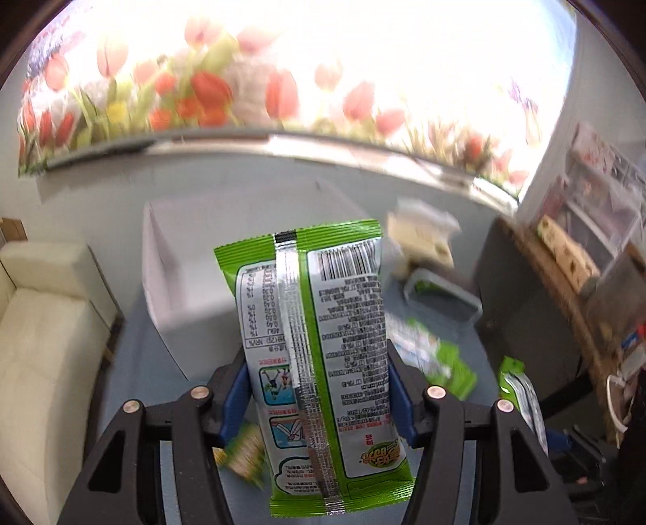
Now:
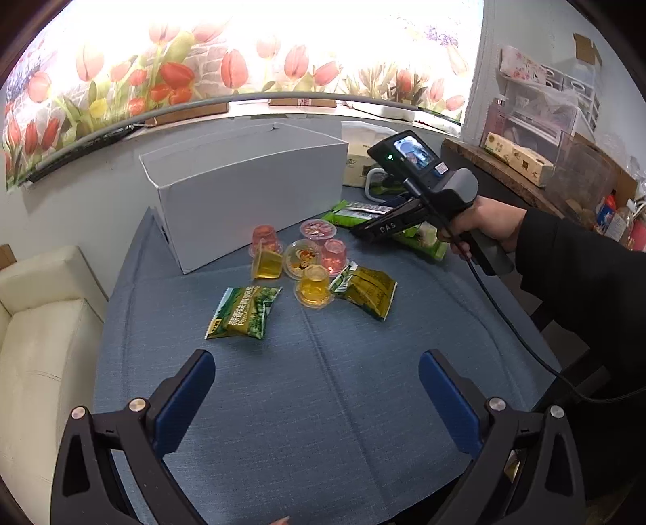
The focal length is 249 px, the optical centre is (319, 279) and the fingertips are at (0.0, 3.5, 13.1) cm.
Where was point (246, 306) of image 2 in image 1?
[250, 455]
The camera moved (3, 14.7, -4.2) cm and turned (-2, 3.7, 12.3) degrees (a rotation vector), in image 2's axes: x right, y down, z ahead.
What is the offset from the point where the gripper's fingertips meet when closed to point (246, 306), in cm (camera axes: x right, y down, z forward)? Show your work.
Match in image 1: (250, 455)
Lens distortion: too large to triangulate
Depth ≈ 23.2 cm
Right of the camera ≈ -7.0 cm
Down from the camera ≈ 2.6 cm
From the fingertips = (right, down, depth) - fingertips = (-7.0, 2.6, 23.2) - (0.0, 3.5, 13.1) = (-7.0, -0.9, 10.1) cm
Would closing now pinch that exact spot? no
